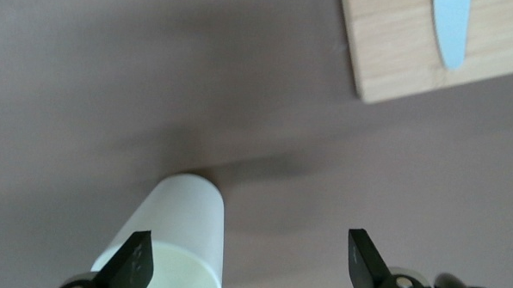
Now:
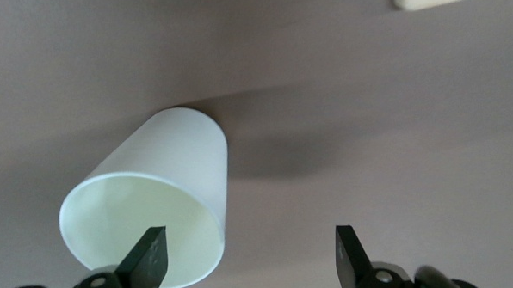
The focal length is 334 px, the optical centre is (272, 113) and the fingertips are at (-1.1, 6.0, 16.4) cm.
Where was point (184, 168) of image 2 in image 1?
[189, 233]
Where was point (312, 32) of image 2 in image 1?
[293, 114]
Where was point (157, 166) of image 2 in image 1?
[168, 232]
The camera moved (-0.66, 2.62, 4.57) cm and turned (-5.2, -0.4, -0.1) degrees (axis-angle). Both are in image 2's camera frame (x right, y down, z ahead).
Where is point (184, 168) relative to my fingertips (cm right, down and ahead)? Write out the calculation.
Match in image 1: (189, 233)
Lens distortion: small
With the camera's turn undone = (189, 233) rotated by (5.2, 0.4, 0.1) degrees = (194, 199)
Disparity in y = 199 - 168 = 31 px
Pixels from centre = 199 - 113 = 86 px
Depth = (focal length * move down - pixels from centre * move ahead) / disparity = (334 * 2.62 - 86 * 4.57) / 31 = (875.08 - 393.02) / 31 = 482.06 / 31 = 15.6 cm
Right of the camera = (x - centre x) * depth / focal length = (184 - 272) * 15.6 / 334 = -4.1 cm
Down from the camera = (y - centre y) * depth / focal length = (168 - 113) * 15.6 / 334 = 2.6 cm
From the fingertips = (right, down, depth) - fingertips = (-4.1, 2.6, 15.6) - (-1.1, 6.0, 16.4) = (-3.0, -3.4, -0.8) cm
Would closing now pinch that exact spot? no
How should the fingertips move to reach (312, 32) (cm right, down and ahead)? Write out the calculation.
Match in image 1: (293, 114)
Lens distortion: small
With the camera's turn undone = (293, 114) rotated by (5.2, 0.4, 0.1) degrees = (295, 84)
Disparity in y = 84 - 32 = 52 px
Pixels from centre = 84 - 113 = -29 px
Depth = (focal length * move down - pixels from centre * move ahead) / disparity = (334 * 2.62 - (-29) * 4.57) / 52 = (875.08 - (-132.53)) / 52 = 1007.61 / 52 = 19.4 cm
Right of the camera = (x - centre x) * depth / focal length = (312 - 272) * 19.4 / 334 = 2.3 cm
Down from the camera = (y - centre y) * depth / focal length = (32 - 113) * 19.4 / 334 = -4.7 cm
From the fingertips = (right, down, depth) - fingertips = (2.3, -4.7, 19.4) - (-1.1, 6.0, 16.4) = (3.4, -10.7, 3.0) cm
Would closing now pinch that exact spot? no
